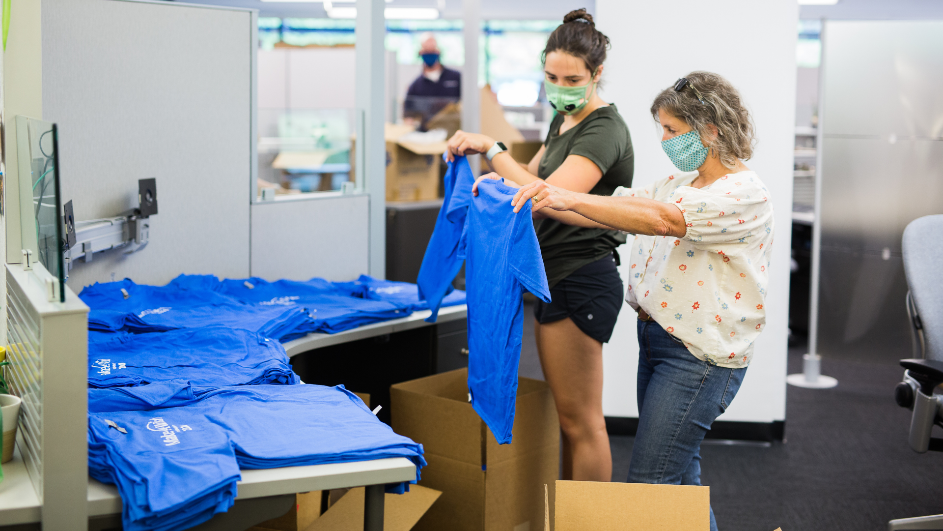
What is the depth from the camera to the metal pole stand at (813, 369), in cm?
407.0
